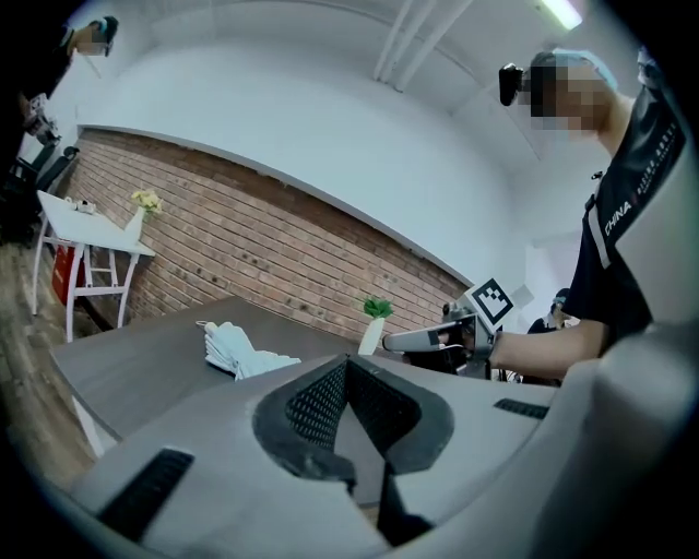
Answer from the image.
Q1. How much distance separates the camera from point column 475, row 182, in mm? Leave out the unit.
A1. 1182

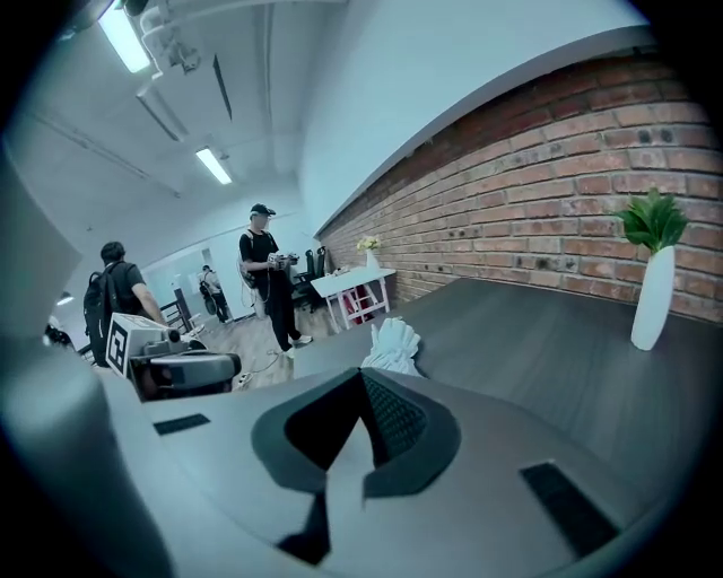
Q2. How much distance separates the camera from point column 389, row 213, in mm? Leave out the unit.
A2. 1202

